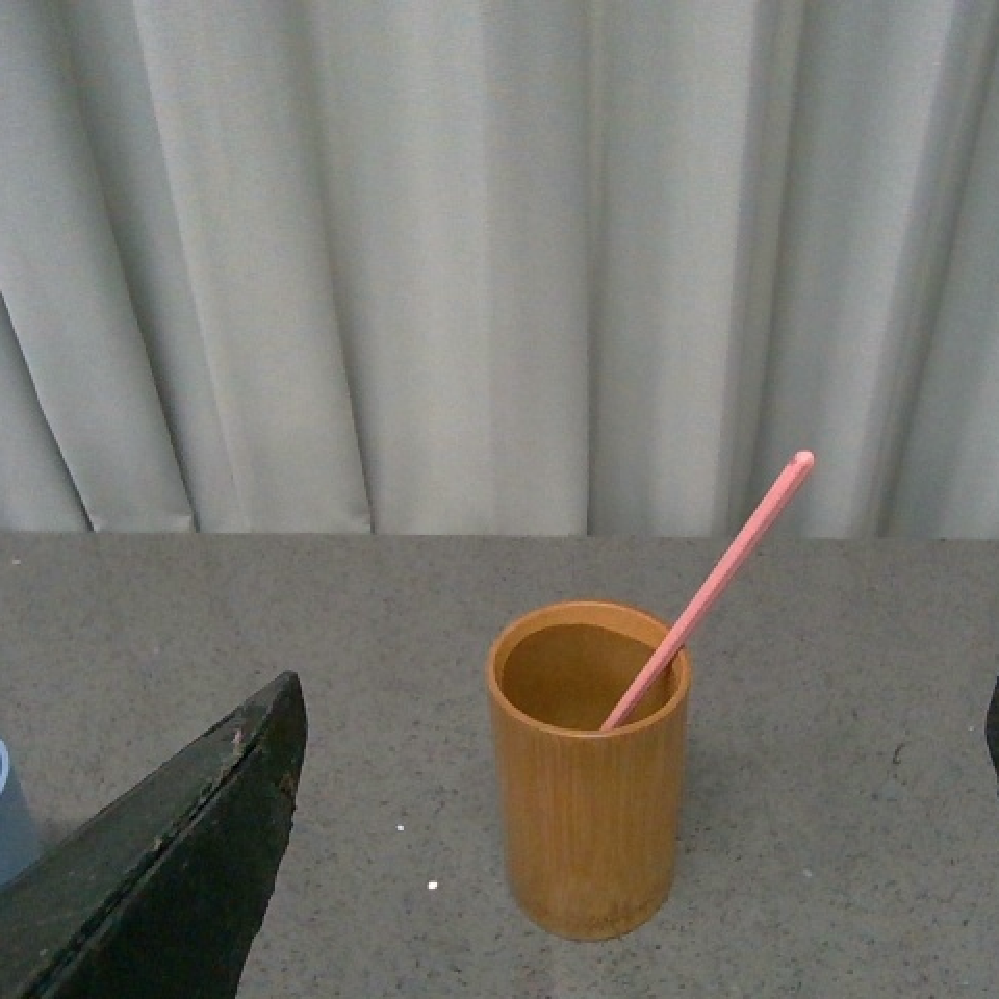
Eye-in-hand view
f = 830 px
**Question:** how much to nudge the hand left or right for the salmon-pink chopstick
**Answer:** Right: 7.9cm.

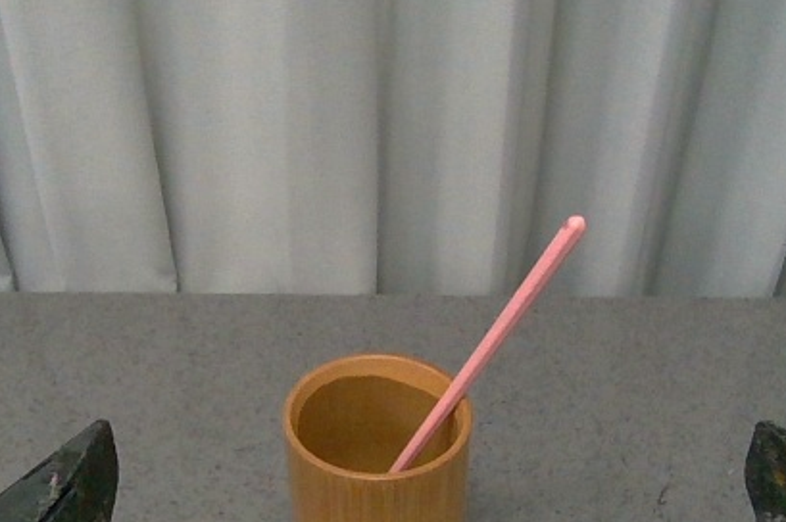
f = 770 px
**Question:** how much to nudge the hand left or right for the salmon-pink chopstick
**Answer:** Right: 7.8cm.

